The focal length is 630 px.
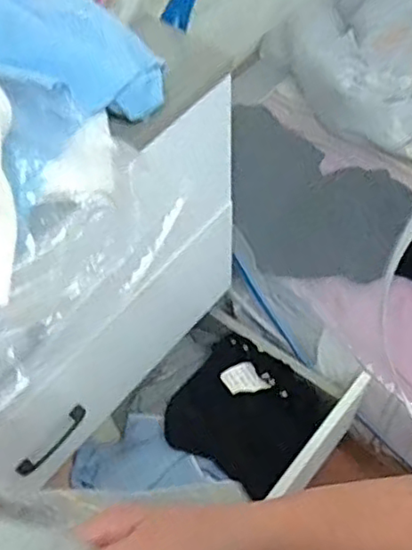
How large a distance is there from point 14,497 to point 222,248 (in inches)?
18.57

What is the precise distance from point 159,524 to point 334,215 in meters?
0.845

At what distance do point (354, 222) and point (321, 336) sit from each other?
19.7cm

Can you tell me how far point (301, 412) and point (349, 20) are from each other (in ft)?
2.566

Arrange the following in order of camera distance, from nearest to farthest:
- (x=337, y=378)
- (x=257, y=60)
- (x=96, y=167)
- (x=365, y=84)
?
(x=96, y=167)
(x=337, y=378)
(x=365, y=84)
(x=257, y=60)

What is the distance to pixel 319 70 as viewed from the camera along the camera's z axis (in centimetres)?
127.1

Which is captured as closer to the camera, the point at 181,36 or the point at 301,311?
the point at 181,36

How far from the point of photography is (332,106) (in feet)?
4.166

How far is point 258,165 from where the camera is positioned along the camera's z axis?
3.581 feet

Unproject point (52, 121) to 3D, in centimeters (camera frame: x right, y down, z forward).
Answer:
(-13.4, -13.0, 59.6)

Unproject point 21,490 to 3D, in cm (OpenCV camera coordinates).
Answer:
(-23.2, 27.1, 76.8)

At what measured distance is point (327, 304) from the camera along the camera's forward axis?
1.055m

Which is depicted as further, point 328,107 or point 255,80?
point 255,80

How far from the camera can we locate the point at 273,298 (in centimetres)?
105.6

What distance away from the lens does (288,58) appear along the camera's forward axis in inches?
52.97

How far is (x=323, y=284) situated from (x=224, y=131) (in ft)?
1.198

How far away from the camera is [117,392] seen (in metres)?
0.891

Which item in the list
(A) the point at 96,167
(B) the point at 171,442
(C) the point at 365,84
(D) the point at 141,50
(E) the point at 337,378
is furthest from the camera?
(C) the point at 365,84

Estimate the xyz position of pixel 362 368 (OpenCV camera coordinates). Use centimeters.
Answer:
(25.9, 15.4, 102.0)

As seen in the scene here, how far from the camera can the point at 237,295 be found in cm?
111.7

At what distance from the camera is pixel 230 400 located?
0.995 meters

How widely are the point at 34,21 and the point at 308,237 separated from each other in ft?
1.901

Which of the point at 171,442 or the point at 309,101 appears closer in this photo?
the point at 171,442
